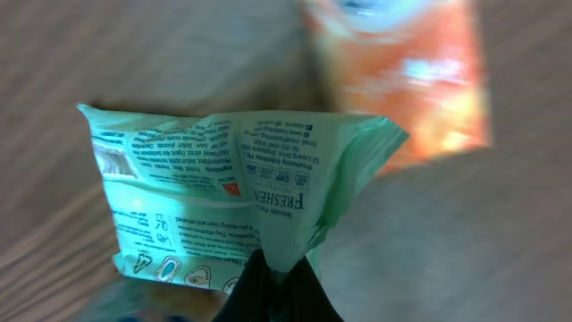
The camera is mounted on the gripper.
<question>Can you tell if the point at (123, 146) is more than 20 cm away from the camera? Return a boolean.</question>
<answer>false</answer>
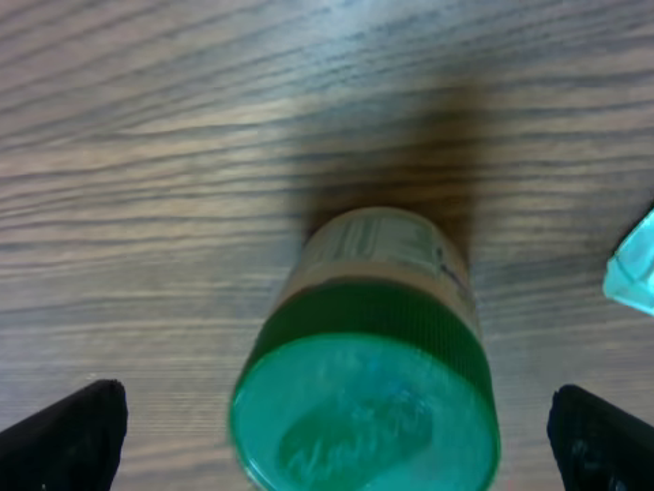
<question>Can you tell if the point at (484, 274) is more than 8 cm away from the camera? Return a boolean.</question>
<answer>true</answer>
